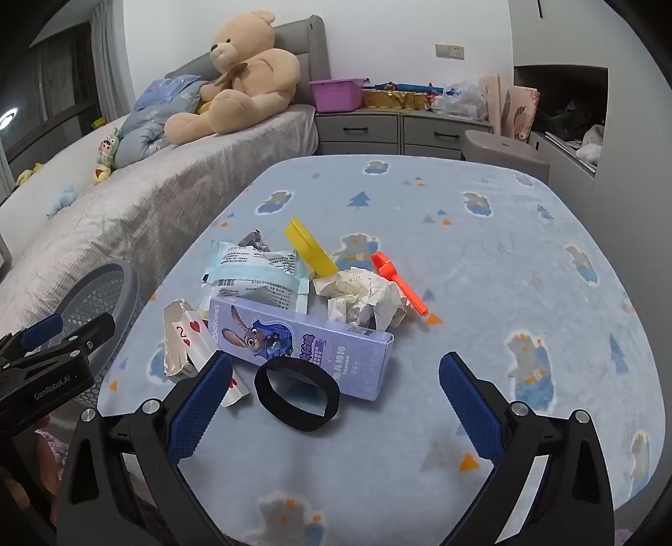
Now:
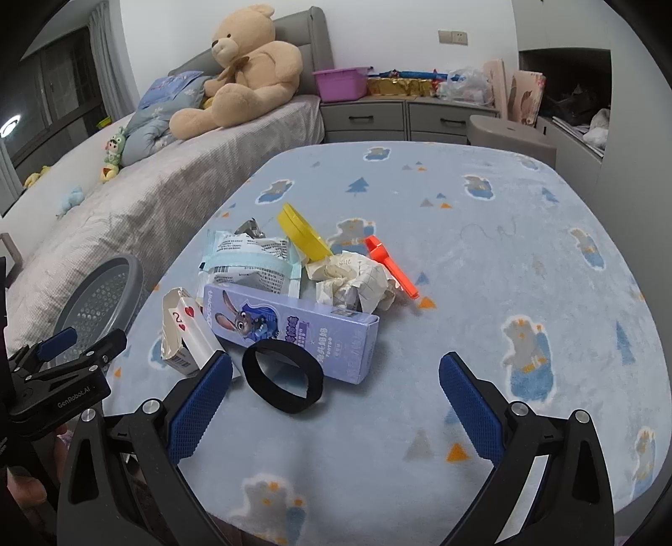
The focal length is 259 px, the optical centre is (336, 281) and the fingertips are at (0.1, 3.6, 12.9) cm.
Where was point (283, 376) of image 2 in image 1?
[295, 393]
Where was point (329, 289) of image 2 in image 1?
[342, 306]
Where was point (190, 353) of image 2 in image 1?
[196, 369]
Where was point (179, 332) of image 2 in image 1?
[184, 348]
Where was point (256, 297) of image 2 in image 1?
[268, 314]
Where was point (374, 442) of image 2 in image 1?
[391, 456]
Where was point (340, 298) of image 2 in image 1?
[352, 315]
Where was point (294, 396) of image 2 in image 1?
[308, 413]
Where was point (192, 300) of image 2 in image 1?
[195, 313]
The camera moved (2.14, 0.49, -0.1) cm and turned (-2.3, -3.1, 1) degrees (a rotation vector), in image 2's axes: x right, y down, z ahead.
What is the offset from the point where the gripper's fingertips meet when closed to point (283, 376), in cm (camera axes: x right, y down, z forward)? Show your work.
Match in image 1: (295, 393)
Lens distortion: small
With the camera's turn undone = (295, 393) rotated by (2.3, 3.1, -1) degrees = (312, 381)
Disparity in x = 312 - 283 = 29 px
Pixels from centre = 312 - 336 = -24 px
Depth = (focal length * move right - pixels from centre * move ahead) / disparity = (259 * 2.14 - (-24) * (-0.1)) / 29 = (554.26 - 2.4) / 29 = 551.86 / 29 = 19.0 cm
Right of the camera ~ -4.2 cm
Down from the camera ~ 7.4 cm
Offset = (right, down, depth) - fingertips = (-4.2, 7.4, 19.0) - (0.1, 3.6, 12.9) = (-4.3, 3.8, 6.1) cm
Would the fingertips close on that exact spot? no
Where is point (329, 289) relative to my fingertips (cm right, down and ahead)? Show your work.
Match in image 1: (342, 306)
Lens distortion: small
With the camera's turn undone = (342, 306) rotated by (2.3, 3.1, -1) degrees = (356, 295)
Disparity in x = 356 - 329 = 27 px
Pixels from centre = 356 - 336 = 20 px
Depth = (focal length * move right - pixels from centre * move ahead) / disparity = (259 * 2.14 - 20 * (-0.1)) / 27 = (554.26 - (-2)) / 27 = 556.26 / 27 = 20.6 cm
Right of the camera = (x - centre x) * depth / focal length = (329 - 336) * 20.6 / 259 = -0.6 cm
Down from the camera = (y - centre y) * depth / focal length = (289 - 281) * 20.6 / 259 = 0.6 cm
Offset = (right, down, depth) - fingertips = (-0.6, 0.6, 20.6) - (0.1, 3.6, 12.9) = (-0.7, -3.0, 7.7) cm
Would the fingertips close on that exact spot? no
